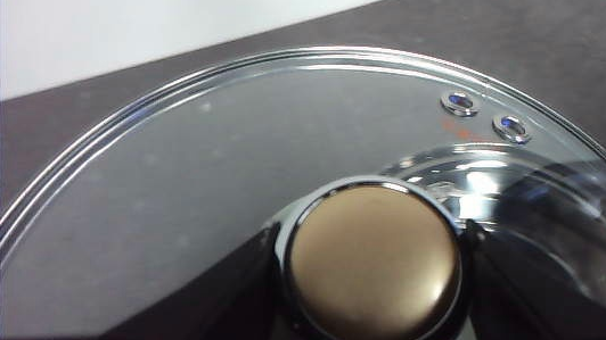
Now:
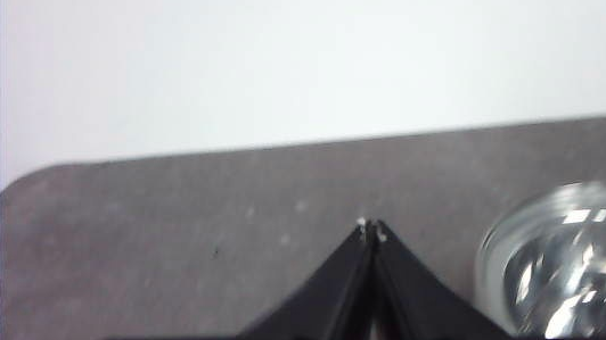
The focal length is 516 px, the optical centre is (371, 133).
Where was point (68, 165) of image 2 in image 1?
out of view
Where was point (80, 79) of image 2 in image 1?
out of view
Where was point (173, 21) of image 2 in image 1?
out of view
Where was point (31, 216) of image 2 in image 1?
out of view
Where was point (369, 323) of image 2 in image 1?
on the gripper
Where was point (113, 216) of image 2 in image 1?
out of view
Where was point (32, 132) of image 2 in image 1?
out of view
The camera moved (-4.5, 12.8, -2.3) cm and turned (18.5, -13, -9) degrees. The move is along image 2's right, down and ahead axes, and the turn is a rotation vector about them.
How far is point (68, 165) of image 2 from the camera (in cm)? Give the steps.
Same point in image 1: out of view, so can't triangulate
Estimated depth ≈ 80.7 cm
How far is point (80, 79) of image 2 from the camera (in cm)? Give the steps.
Same point in image 1: out of view, so can't triangulate
Estimated depth ≈ 75.1 cm
